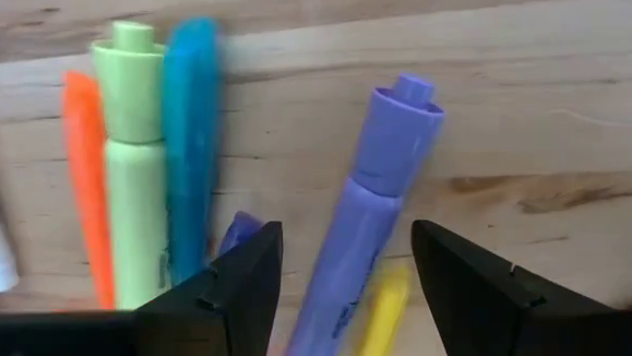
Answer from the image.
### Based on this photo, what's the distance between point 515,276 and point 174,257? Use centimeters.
Approx. 9 cm.

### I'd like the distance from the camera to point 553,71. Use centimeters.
Approx. 9 cm.

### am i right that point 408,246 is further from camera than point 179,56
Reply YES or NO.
YES.

